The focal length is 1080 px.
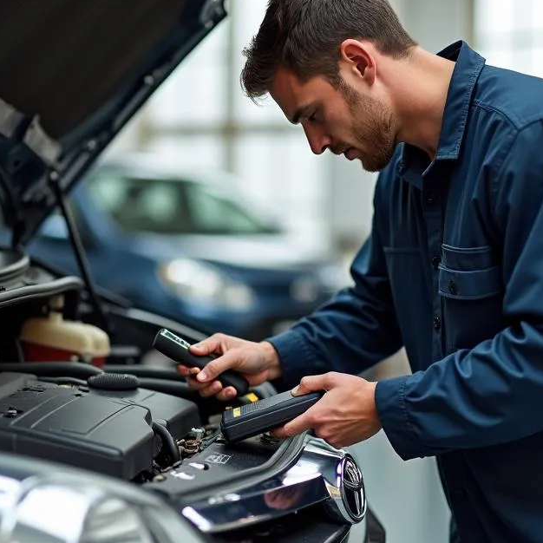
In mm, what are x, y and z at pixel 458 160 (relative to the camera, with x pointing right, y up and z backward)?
(294, 175, -1692)

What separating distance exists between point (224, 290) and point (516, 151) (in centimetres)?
432

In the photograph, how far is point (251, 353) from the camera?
208 cm

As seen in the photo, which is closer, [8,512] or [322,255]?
[8,512]

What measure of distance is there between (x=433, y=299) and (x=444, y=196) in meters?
0.20

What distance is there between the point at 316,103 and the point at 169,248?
4.25 metres

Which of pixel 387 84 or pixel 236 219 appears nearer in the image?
pixel 387 84

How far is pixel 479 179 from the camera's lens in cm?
161

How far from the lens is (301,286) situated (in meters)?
6.02

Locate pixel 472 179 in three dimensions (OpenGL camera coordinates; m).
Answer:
(0.31, 0.14, -1.65)

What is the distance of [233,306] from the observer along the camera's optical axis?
5.80 metres

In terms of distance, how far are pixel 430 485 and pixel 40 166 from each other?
2486 mm

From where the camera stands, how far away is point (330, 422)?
1656 mm

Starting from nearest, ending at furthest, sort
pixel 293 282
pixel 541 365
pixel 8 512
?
pixel 8 512, pixel 541 365, pixel 293 282

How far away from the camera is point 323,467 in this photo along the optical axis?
1730 mm

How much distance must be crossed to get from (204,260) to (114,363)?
3.27 m

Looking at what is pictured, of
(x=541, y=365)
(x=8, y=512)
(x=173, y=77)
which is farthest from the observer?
(x=173, y=77)

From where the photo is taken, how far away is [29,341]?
2367 mm

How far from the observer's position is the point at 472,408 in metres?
1.53

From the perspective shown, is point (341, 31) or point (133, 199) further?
point (133, 199)

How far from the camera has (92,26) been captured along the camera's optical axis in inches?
91.0

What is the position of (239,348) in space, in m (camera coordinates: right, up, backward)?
(-0.06, -0.15, -2.10)

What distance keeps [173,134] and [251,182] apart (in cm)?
125
